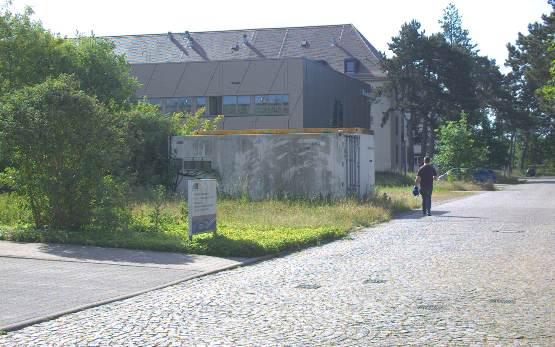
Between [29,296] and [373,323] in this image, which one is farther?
[29,296]

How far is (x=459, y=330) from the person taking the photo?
8999 millimetres

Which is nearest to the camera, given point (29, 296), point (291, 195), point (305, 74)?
point (29, 296)

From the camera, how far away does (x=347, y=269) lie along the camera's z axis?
1479cm

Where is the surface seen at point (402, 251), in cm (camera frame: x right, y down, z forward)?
(230, 146, 1799)

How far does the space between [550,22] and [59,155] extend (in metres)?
45.9

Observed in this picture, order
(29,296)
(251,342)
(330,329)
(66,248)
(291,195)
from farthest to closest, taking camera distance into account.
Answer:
(291,195) > (66,248) > (29,296) > (330,329) > (251,342)

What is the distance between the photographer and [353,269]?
14898mm

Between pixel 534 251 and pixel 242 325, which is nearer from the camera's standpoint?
pixel 242 325

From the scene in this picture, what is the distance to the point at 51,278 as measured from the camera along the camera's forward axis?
12908 millimetres

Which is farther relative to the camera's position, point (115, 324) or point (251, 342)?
point (115, 324)

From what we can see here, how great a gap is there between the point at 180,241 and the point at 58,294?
601 cm

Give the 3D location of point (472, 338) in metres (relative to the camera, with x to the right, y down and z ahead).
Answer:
(1.74, 1.47, 8.72)

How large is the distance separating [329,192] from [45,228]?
1446cm

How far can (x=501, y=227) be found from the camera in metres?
24.4

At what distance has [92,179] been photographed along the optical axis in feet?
66.2

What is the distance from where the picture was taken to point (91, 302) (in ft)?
35.6

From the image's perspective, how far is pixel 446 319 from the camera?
31.9ft

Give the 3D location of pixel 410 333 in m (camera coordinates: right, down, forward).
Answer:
(1.22, 1.46, 8.94)

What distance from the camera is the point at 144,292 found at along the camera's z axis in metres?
12.1

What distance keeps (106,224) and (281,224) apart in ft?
15.3

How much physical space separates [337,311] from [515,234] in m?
12.8

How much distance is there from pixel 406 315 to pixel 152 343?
2.77m
